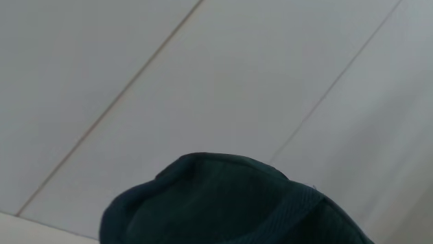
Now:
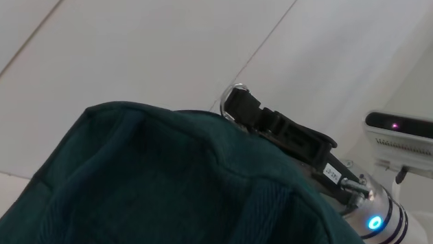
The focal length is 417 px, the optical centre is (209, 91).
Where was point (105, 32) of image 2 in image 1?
[167, 104]
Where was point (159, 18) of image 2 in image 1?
[215, 90]
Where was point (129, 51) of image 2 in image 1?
[187, 121]
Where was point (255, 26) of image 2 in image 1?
[305, 94]
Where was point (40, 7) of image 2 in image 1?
[115, 85]
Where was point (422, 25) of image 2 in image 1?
out of view
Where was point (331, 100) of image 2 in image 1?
[385, 165]
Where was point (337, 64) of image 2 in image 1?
[389, 128]
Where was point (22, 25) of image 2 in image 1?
[100, 100]
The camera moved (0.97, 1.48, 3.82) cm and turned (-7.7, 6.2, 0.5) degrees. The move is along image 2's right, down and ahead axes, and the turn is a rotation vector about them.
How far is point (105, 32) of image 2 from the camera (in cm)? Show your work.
Same point in image 1: (167, 104)
Lens distortion: small
Without the rotation = (167, 104) rotated by (7.7, -6.2, -0.5) degrees = (120, 48)
Disparity in y = 48 - 32 = 16 px
Pixels from centre = 48 - 91 = -43 px
Depth = (focal length × move down - pixels from centre × move ahead) / disparity = (417 × 1.48 - (-43) × 3.82) / 16 = (617.16 - (-164.26)) / 16 = 781.42 / 16 = 48.8 cm
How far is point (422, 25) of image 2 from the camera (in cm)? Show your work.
Same point in image 1: out of view, so can't triangulate
Depth by eye ≈ 149.3 cm
